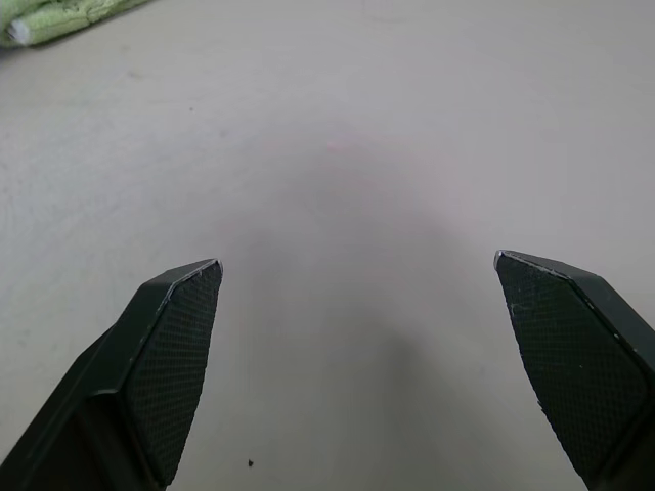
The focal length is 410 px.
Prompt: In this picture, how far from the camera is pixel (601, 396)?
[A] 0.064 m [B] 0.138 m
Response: A

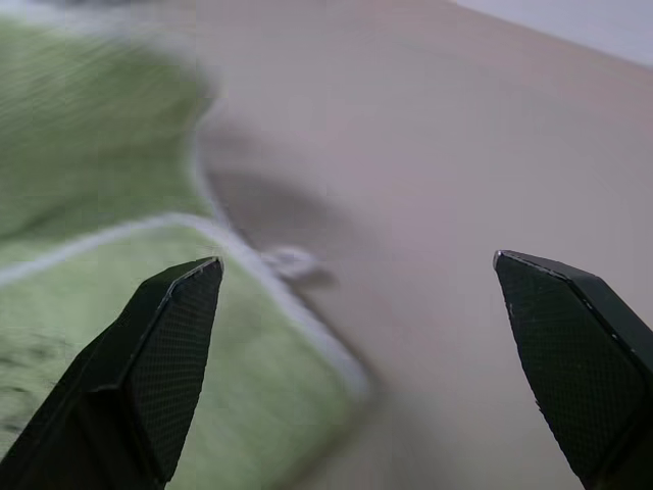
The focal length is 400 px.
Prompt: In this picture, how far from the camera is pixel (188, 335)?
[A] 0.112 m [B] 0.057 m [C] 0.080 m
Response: C

